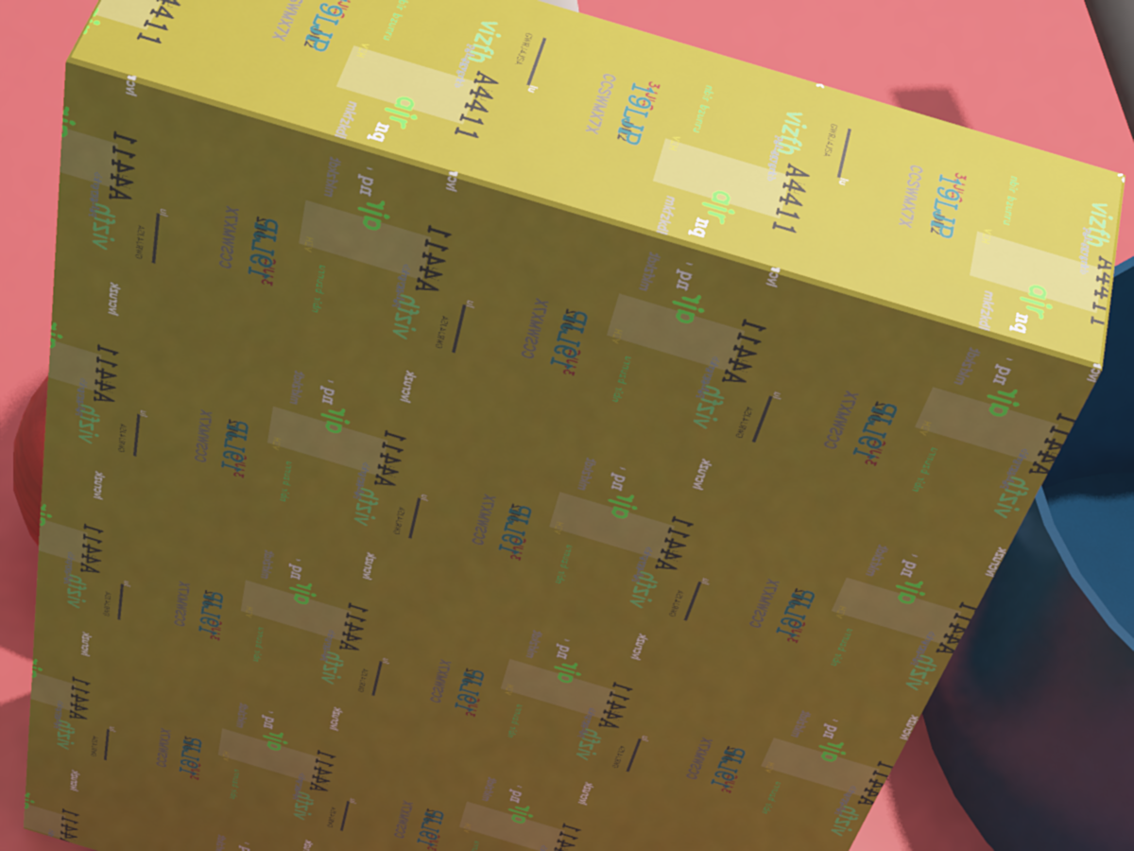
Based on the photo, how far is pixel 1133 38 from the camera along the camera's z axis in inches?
33.02

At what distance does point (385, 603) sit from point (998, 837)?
25.0cm

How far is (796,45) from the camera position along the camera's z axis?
1001 millimetres

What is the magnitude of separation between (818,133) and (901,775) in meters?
0.31

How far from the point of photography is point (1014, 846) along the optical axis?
0.78 m

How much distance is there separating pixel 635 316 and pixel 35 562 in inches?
12.56

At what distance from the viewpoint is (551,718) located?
25.09 inches

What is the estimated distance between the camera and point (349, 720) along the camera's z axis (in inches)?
25.88

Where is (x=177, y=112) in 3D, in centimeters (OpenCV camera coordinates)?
(-7.6, -6.1, 51.5)

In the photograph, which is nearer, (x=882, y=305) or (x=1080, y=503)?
(x=882, y=305)

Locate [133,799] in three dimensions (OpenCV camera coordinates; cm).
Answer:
(-11.6, 10.0, 70.8)

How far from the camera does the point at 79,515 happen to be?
619 millimetres

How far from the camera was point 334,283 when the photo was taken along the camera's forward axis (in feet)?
1.77

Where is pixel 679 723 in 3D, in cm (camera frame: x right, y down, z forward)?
(2.7, 7.1, 62.7)

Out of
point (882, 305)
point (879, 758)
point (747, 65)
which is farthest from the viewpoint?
point (879, 758)

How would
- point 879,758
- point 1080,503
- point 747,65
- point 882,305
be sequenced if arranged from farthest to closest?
1. point 1080,503
2. point 879,758
3. point 747,65
4. point 882,305

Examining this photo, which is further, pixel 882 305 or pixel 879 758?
pixel 879 758

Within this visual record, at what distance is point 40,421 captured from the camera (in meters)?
0.75

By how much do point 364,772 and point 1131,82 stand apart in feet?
1.12

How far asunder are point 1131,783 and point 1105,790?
0.01m

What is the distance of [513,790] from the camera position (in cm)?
66.4

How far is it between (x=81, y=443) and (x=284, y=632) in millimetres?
72
